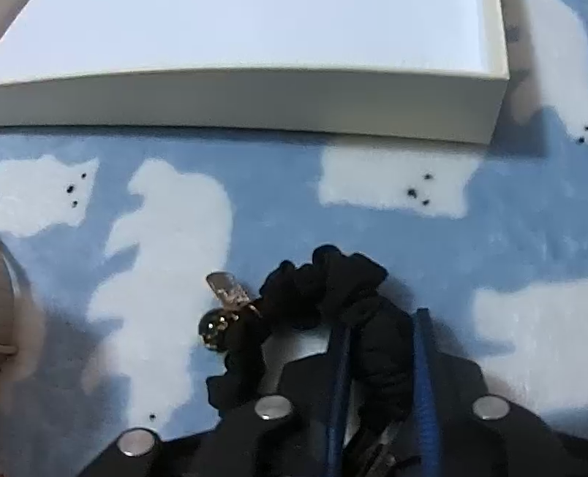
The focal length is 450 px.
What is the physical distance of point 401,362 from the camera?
10.2 cm

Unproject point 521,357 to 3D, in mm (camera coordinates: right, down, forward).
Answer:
(64, 36, 114)

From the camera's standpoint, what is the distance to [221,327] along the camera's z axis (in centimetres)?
12.5

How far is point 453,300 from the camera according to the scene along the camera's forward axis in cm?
12.5

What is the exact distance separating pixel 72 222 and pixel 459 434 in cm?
15.7

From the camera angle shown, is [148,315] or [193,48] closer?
[148,315]

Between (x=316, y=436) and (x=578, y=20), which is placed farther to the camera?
(x=578, y=20)

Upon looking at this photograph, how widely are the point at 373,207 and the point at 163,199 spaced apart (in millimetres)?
76

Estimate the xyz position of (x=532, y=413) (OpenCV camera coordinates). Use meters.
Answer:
(0.041, 0.033, 0.069)

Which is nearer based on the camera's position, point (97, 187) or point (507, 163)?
point (507, 163)

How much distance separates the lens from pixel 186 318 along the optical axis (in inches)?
5.49

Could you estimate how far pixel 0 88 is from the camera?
16.5cm

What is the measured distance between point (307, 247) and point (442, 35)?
109 millimetres

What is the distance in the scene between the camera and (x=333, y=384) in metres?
0.086

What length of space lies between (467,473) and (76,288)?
0.142 m

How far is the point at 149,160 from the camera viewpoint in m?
0.170

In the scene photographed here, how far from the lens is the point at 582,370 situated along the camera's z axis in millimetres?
107
